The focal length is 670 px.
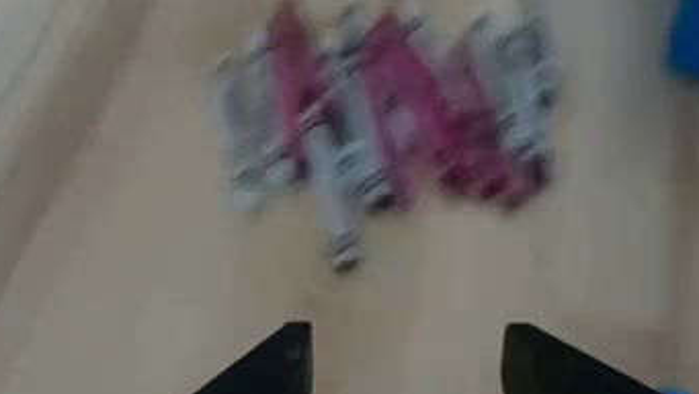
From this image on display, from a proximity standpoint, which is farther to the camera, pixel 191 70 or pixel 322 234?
pixel 191 70

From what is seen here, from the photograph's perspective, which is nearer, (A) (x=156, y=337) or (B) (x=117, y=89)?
(A) (x=156, y=337)

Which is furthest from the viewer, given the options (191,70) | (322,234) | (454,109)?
(191,70)

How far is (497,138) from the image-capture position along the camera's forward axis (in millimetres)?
283

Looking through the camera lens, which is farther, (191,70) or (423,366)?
(191,70)

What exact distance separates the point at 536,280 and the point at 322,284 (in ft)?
0.268

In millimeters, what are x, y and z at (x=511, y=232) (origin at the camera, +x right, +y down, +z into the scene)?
(65, 15, 265)

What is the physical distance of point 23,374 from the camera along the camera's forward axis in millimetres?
232

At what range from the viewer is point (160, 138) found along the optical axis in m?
0.292

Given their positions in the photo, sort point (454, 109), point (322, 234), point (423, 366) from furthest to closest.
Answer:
point (454, 109)
point (322, 234)
point (423, 366)

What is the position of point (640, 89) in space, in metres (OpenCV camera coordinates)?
(0.134, -0.049, 0.308)

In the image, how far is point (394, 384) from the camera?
23.0cm

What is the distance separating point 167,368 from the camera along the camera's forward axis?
0.766 feet

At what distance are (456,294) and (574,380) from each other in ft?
0.555

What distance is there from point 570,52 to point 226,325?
0.205 m

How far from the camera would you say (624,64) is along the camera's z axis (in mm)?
316

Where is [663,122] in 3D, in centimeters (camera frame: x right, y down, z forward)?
(14.0, -3.3, 29.7)

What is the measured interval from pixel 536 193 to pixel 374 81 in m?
0.086

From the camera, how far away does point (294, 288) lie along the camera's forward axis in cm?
25.1

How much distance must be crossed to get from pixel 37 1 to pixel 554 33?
10.15 inches

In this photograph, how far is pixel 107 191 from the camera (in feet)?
0.905

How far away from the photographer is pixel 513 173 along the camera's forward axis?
0.905 feet

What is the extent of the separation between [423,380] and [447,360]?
0.012 metres
